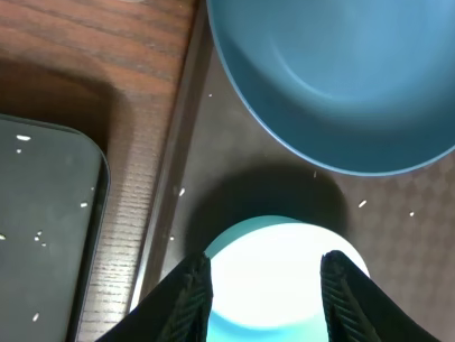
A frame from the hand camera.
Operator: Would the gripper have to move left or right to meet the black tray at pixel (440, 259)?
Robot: Right, judging by the image.
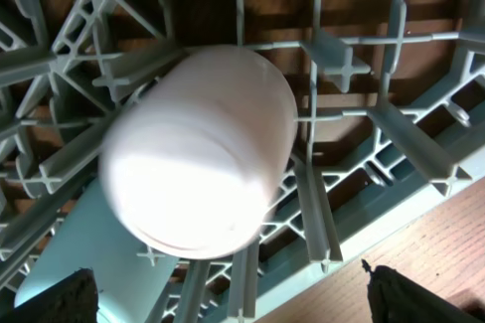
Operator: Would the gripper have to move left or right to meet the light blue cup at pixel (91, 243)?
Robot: Left, judging by the image.
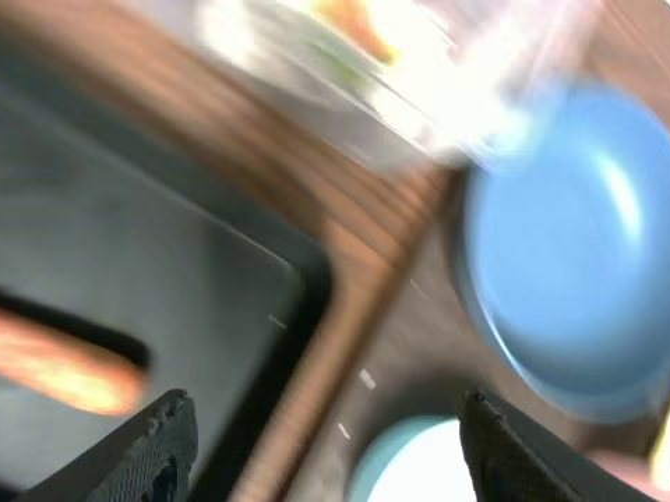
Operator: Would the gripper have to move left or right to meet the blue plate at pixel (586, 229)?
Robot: Right, judging by the image.
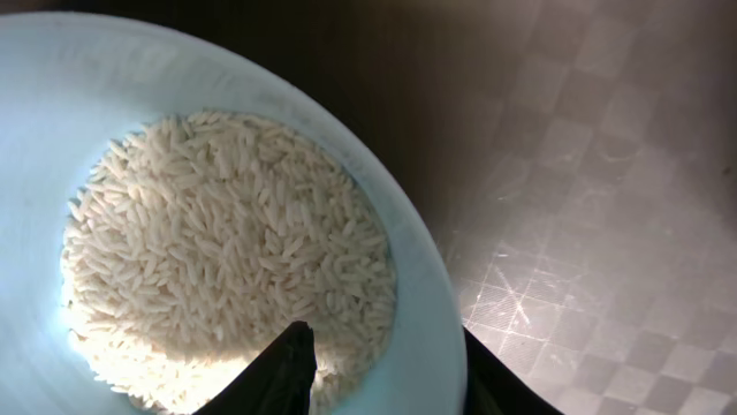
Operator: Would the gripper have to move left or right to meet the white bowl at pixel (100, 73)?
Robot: Left, judging by the image.
